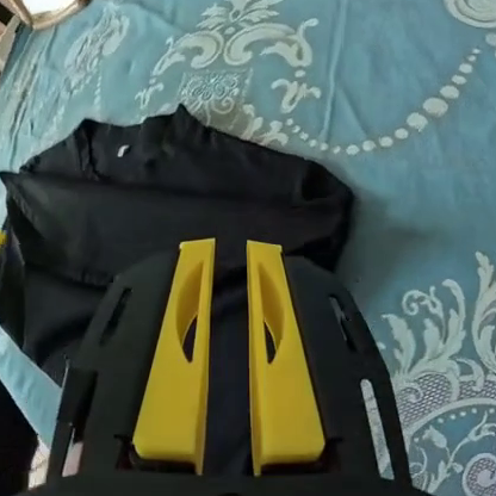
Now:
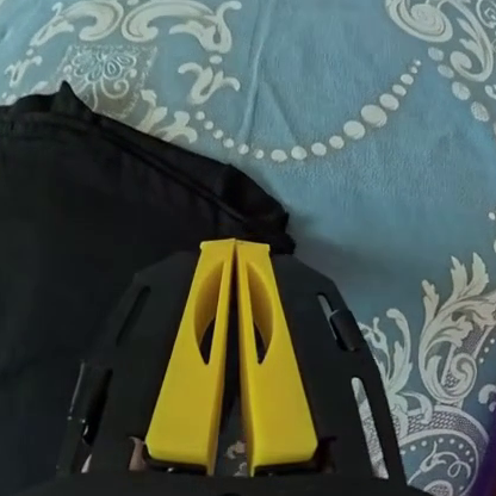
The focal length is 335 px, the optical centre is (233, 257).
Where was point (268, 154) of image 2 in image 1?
[344, 149]
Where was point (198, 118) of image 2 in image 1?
[288, 124]
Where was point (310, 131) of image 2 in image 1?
[378, 127]
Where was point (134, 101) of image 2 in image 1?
[238, 115]
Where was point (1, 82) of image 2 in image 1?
[133, 106]
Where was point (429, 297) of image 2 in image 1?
[484, 268]
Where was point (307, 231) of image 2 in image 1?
[374, 213]
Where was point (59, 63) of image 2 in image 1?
[177, 88]
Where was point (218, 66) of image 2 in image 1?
[302, 78]
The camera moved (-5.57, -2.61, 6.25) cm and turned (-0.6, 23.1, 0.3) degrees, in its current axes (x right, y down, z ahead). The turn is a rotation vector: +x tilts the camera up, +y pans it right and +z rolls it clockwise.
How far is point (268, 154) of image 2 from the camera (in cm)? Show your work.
In image 1: (344, 149)
Lens distortion: too large to triangulate
Estimated depth ~ 29.6 cm
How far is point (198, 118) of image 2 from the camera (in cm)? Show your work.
In image 1: (288, 124)
Lens distortion: too large to triangulate
Estimated depth ~ 31.5 cm
